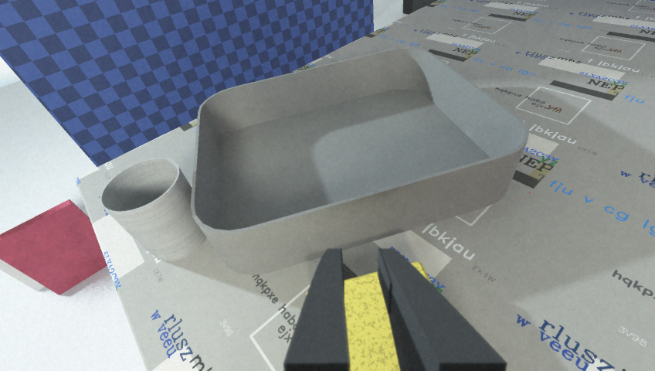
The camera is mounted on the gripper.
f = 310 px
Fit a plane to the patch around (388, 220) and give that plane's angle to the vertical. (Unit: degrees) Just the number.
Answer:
0
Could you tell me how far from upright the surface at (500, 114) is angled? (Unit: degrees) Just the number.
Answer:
0
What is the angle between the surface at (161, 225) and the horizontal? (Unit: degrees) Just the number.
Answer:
89
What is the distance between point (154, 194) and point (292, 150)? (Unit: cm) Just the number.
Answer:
13.4
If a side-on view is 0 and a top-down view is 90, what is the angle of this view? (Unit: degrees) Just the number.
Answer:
45
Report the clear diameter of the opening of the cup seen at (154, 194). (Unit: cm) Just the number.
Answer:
5.3
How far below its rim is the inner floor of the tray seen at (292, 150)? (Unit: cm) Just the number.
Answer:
5.0
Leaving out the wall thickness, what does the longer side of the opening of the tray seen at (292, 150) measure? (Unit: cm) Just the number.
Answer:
24.7
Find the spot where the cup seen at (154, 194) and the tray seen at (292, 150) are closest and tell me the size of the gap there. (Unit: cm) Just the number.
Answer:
0.5
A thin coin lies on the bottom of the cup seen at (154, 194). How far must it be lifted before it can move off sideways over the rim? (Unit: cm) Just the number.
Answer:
5.9
